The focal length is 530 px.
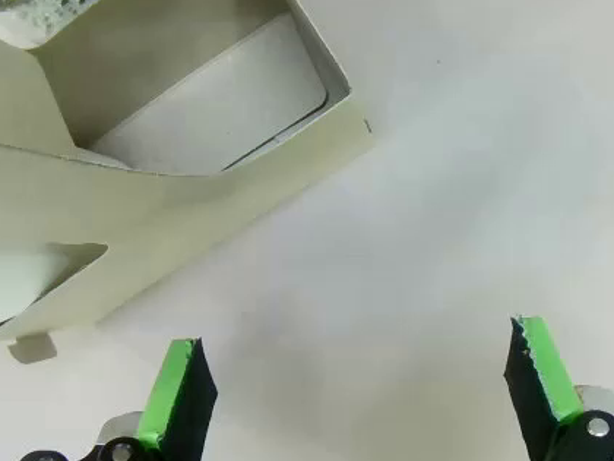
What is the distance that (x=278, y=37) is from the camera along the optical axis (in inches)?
9.89

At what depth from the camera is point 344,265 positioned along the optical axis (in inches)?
9.49

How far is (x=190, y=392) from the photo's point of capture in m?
0.121

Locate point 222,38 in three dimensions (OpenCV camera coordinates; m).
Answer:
(-0.042, -0.093, 0.246)

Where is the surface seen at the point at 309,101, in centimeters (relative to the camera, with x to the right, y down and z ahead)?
(0.1, -6.1, 24.7)

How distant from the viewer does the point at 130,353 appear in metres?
0.263

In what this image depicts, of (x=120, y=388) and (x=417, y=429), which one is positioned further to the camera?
(x=120, y=388)

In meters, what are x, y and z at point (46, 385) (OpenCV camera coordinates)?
(-0.152, 0.090, 0.274)

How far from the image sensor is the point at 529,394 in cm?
11.0

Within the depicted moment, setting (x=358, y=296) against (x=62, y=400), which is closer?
(x=358, y=296)

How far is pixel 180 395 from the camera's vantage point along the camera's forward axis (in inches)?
4.51

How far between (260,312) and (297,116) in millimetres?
94

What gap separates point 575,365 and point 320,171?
148 millimetres

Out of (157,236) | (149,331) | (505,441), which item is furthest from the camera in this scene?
(149,331)

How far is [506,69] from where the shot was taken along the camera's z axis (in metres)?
0.228

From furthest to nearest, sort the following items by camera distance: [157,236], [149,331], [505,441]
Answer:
[149,331] → [505,441] → [157,236]

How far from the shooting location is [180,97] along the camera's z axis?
0.857 ft

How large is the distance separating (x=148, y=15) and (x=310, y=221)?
0.388 feet

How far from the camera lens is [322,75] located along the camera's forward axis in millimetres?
241

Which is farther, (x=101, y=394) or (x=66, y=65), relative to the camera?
(x=101, y=394)

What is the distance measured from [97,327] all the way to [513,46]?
0.255 meters

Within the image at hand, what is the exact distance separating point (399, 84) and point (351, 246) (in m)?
0.079

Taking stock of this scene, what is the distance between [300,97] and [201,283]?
10.2cm
